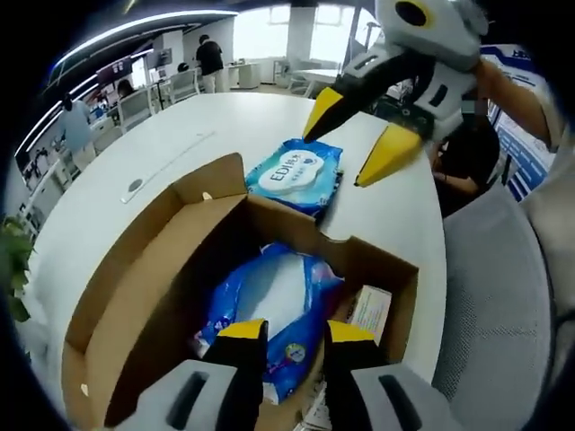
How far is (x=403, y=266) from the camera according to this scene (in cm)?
12.5

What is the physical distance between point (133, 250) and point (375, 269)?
271 mm

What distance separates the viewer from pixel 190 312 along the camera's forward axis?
123 mm

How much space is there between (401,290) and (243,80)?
475.3 centimetres

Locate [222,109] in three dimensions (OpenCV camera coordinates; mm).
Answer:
(-267, -453, 538)

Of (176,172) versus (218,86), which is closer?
(176,172)

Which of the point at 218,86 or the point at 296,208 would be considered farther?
the point at 218,86

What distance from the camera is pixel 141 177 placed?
0.30 m

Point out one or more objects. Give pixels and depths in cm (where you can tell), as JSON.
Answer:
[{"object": "small white carton", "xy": [370, 311], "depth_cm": 12.7}, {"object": "blue-and-white soft pack", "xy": [269, 297]}]

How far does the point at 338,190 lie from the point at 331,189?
6.3 cm

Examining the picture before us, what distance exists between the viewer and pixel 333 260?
15.6 centimetres

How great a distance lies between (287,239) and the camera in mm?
163

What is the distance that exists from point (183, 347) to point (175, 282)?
6.6 centimetres

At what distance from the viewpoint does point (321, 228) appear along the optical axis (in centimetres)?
25.0

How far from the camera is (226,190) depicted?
0.575 ft

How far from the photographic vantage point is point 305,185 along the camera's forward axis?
0.765 ft

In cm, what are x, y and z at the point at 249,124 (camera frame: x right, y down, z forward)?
(-12.7, -29.8, 44.2)

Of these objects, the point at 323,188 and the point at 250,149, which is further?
the point at 250,149
